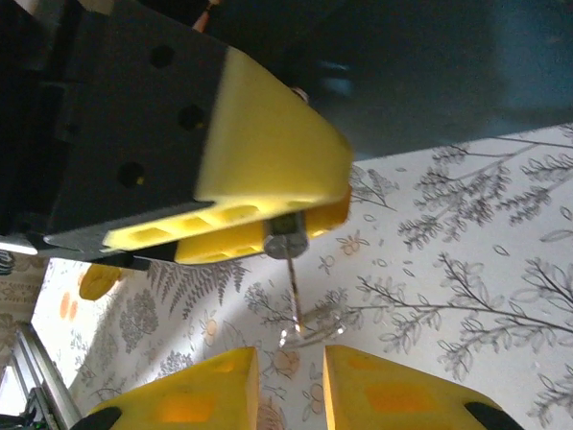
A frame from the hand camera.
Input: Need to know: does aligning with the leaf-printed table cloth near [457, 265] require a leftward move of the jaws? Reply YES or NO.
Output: NO
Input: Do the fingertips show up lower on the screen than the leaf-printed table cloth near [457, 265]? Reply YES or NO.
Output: YES
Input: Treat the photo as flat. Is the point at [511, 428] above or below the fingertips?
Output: below
